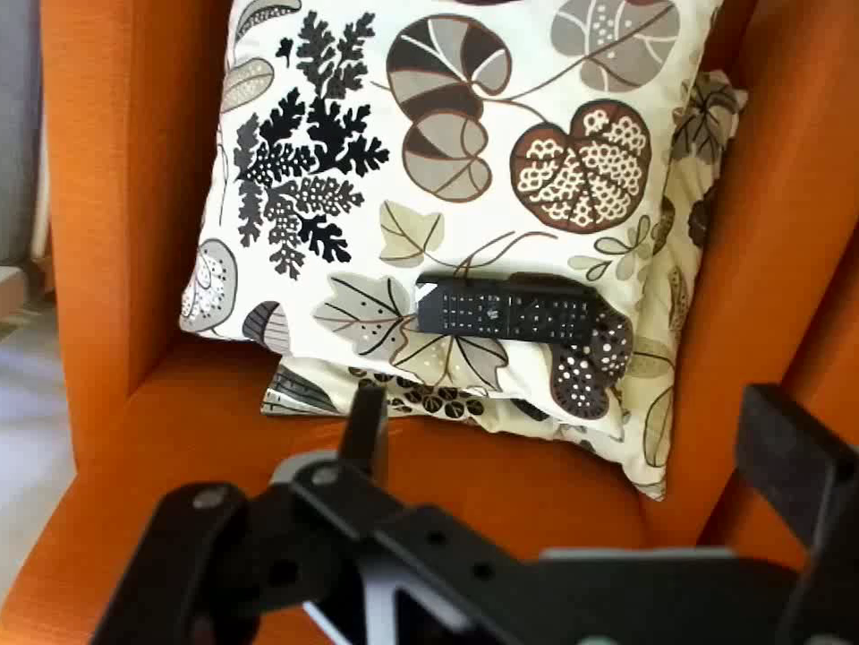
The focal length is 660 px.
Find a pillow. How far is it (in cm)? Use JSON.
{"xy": [446, 202], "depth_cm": 55.1}
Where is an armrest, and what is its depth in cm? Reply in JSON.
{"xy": [89, 224], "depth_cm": 61.2}
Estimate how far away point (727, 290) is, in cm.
61.0
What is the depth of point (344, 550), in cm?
10.5
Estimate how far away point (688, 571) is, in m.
0.09
